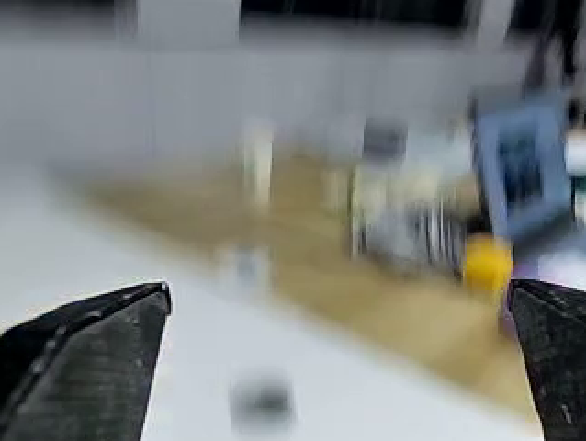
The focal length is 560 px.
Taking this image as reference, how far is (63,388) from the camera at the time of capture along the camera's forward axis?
6.7 cm

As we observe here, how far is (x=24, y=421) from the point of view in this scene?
6.0 cm

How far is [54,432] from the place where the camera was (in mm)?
65

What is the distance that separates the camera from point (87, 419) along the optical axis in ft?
0.24

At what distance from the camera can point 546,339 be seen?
85 mm

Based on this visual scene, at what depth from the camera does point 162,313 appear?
102 mm
